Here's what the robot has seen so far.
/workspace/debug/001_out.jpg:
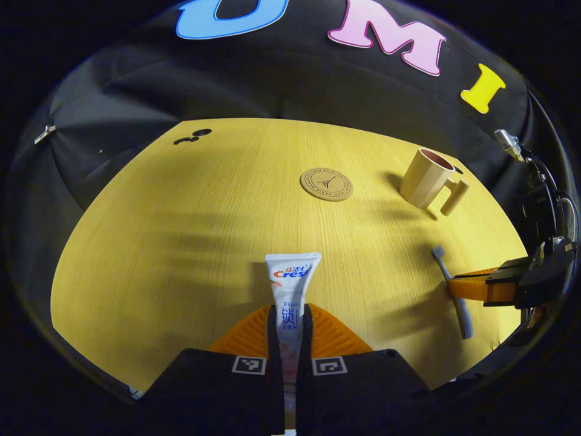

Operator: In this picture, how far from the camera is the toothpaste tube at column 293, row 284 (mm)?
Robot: about 130 millimetres
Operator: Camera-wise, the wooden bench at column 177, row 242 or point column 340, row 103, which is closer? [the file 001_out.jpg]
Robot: the wooden bench at column 177, row 242
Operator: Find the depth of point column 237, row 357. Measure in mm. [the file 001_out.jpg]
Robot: about 61 millimetres
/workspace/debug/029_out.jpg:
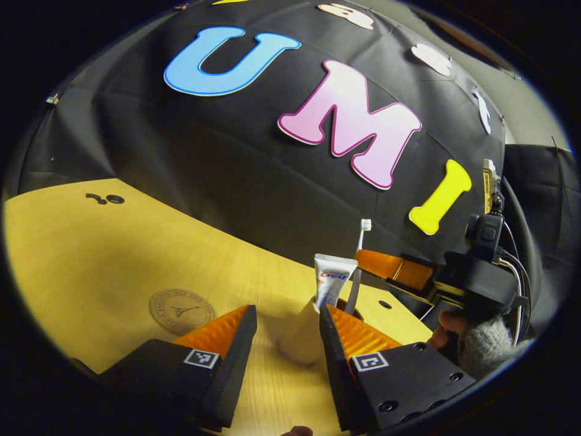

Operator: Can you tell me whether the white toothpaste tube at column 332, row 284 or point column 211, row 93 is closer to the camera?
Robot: the white toothpaste tube at column 332, row 284
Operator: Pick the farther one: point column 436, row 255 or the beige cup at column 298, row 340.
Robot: point column 436, row 255
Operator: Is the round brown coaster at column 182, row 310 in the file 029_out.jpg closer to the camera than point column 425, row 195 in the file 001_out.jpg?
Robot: yes
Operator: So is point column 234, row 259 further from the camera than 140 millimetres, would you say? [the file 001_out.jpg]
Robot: yes
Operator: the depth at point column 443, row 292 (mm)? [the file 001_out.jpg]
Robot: about 178 millimetres
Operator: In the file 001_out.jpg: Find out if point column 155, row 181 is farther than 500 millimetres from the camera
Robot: no
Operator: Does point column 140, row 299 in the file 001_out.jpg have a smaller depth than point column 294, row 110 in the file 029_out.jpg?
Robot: yes
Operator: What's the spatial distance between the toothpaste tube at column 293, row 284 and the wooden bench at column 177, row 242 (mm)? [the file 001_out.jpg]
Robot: about 154 millimetres
